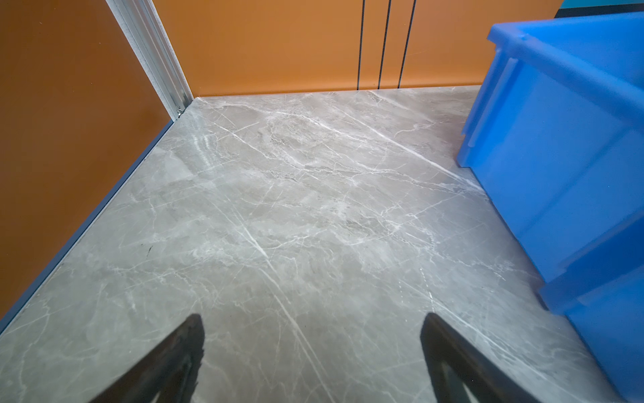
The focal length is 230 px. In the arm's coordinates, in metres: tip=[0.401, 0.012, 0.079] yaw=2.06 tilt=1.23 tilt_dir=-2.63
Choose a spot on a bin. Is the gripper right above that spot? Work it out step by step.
Bin: pixel (551, 151)
Where the gripper would land: (319, 364)
Offset right in the picture ≈ 0.159 m
Offset up in the picture ≈ 0.093 m
Picture right, in the arm's axes = (cos(yaw), sin(yaw)) = (cos(2.06), sin(2.06)) = (-0.470, 0.883)
Picture up, in the arm's axes = (-sin(yaw), cos(yaw)) = (-0.883, -0.470)
Move = offset right * picture right + offset up * picture up = 0.159 * (-0.470, 0.883) + 0.093 * (-0.883, -0.470) = (-0.157, 0.097) m
New position = tip + move = (0.401, 0.012) + (-0.157, 0.097) = (0.244, 0.109) m
Distance to move = sqrt((-0.157)^2 + 0.097^2) = 0.185 m
Lined up (within 0.02 m)? 0.185 >= 0.02, so no
